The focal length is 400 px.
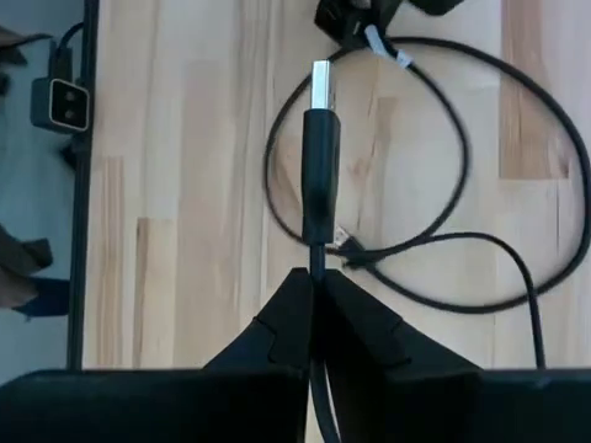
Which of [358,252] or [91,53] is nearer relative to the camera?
[358,252]

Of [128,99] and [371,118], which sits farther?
[128,99]

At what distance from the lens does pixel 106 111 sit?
41.0cm

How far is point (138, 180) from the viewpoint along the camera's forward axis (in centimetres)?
39.8

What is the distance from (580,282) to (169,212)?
346 millimetres

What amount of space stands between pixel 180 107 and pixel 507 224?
30.6 cm

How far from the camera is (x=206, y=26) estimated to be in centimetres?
37.9

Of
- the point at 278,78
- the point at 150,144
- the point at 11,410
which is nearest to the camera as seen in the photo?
the point at 11,410

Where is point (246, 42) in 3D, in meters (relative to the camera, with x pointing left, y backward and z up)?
(0.045, -0.368, 0.166)

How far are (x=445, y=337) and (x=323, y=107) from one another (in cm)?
27.0

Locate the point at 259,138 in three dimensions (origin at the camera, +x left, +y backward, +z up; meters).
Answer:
(0.033, -0.362, 0.075)

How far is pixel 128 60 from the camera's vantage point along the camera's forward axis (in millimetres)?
403

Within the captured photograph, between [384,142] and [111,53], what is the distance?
0.298 meters

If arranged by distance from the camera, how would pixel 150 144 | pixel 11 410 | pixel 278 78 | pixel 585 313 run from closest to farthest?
pixel 11 410 < pixel 585 313 < pixel 278 78 < pixel 150 144

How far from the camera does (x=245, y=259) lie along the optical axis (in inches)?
14.32

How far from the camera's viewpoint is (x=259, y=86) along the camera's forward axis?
363mm

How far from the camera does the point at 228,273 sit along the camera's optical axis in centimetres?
36.8

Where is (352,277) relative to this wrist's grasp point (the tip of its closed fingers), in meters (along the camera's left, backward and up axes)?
(-0.040, -0.227, -0.029)

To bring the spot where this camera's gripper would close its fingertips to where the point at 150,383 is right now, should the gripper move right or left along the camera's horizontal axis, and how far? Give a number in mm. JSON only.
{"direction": "left", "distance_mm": 20}

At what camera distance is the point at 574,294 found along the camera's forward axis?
0.293m

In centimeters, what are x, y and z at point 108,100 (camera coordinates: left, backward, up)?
(19.5, -40.9, 12.6)

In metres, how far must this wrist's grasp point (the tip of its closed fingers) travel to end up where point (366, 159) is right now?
0.242

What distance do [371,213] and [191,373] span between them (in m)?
0.307

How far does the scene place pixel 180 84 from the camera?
15.19 inches

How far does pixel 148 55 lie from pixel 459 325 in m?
0.380

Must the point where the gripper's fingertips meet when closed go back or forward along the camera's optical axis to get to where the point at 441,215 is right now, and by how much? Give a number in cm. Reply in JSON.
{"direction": "forward", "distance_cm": 20.9}
